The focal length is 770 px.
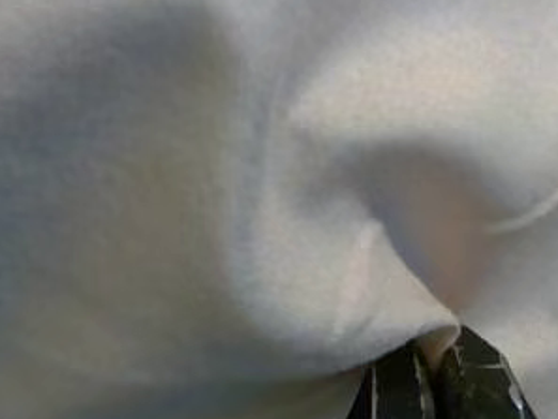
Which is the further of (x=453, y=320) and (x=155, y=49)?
(x=453, y=320)

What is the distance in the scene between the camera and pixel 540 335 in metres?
0.102

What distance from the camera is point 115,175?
68 mm

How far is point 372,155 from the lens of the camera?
0.073 metres

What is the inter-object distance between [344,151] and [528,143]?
0.023 metres

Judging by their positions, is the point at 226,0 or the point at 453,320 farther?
the point at 453,320

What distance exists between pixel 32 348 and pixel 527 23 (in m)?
0.060

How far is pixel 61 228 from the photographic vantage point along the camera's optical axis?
70 millimetres

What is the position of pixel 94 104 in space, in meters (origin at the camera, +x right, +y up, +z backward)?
(-0.015, 0.008, -0.065)

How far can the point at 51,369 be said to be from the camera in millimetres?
77

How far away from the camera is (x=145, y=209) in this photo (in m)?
0.069

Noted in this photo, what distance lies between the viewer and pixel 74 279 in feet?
0.236

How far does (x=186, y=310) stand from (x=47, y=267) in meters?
0.013

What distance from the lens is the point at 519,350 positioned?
0.101 metres

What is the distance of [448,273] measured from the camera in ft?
0.292

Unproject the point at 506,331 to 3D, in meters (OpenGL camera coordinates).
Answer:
(0.030, -0.016, -0.099)

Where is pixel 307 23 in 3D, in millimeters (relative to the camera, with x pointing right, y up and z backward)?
(3, 16, -68)

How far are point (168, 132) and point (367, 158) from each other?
0.019m

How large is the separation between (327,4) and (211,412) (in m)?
0.044
